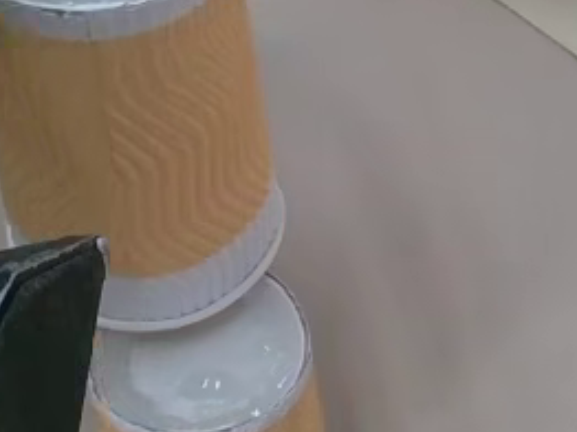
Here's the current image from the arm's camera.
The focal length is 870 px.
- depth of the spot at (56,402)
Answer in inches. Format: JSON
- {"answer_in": 3.3}
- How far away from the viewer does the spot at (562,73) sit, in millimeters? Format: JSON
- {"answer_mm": 391}
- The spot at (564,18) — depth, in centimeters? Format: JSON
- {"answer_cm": 41.3}
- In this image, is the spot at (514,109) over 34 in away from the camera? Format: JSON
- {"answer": false}
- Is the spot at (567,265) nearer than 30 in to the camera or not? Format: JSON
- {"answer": true}
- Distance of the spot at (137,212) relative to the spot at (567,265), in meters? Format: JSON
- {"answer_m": 0.203}
